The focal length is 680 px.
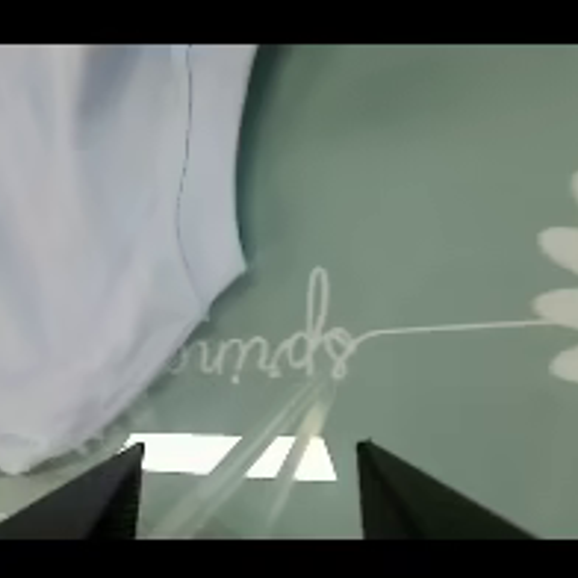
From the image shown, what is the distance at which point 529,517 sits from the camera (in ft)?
0.78

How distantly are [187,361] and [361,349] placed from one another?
3.31 inches

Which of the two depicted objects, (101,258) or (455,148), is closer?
(455,148)

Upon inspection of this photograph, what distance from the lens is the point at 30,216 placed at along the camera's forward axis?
30.4cm

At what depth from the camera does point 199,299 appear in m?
0.28

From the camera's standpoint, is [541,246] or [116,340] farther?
[116,340]

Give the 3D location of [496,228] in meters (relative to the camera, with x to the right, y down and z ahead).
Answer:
(0.064, -0.018, 0.215)

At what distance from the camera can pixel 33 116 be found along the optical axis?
282mm

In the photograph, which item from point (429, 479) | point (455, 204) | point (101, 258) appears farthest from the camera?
point (101, 258)

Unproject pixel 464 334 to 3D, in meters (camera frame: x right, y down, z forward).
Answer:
(0.058, 0.015, 0.230)

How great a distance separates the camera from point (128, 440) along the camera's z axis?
0.33 metres

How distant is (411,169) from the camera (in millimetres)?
222

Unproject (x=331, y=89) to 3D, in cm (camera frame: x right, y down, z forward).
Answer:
(1.4, -6.5, 22.5)

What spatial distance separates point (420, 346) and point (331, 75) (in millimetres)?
96

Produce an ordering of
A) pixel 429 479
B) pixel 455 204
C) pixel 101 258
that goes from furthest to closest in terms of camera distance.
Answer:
pixel 101 258 > pixel 455 204 > pixel 429 479

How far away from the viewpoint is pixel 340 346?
0.25 meters

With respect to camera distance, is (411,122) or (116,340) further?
(116,340)

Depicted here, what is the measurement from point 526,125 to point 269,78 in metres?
0.08

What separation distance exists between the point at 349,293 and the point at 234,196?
0.06 m

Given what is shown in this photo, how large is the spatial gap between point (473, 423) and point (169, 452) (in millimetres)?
148

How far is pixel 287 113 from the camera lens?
9.22 inches

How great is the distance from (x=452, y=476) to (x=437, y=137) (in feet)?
0.39

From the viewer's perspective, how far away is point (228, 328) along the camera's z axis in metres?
0.28
